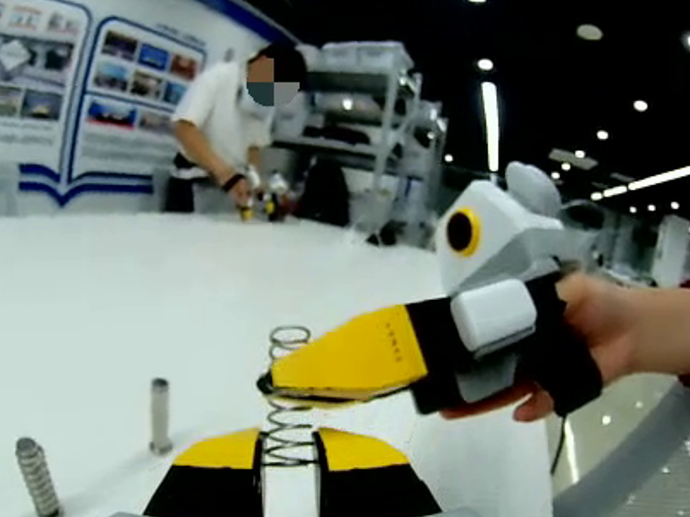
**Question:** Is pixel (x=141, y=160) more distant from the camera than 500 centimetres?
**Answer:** Nope

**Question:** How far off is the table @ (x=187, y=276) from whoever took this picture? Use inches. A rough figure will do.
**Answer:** Around 23 inches.

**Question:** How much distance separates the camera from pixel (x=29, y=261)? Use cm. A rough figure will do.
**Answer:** It's 44 centimetres away.

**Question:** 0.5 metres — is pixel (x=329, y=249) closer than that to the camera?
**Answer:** Nope

